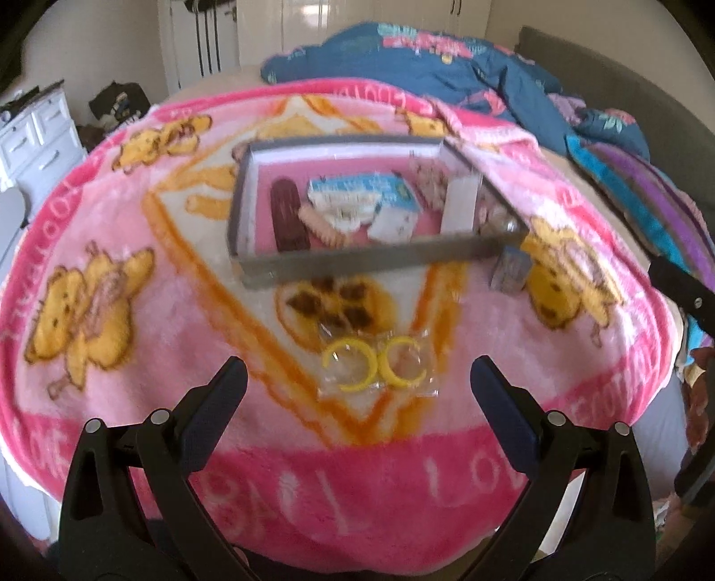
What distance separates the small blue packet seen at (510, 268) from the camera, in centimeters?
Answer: 22.7 centimeters.
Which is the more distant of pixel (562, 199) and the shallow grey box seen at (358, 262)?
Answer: Pixel (562, 199).
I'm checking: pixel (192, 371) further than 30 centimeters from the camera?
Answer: No.
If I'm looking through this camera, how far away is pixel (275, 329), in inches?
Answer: 8.0 inches.
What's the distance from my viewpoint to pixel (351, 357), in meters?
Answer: 0.187 meters.
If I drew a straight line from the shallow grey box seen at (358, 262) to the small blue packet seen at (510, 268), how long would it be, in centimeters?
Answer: 14.1 centimeters.
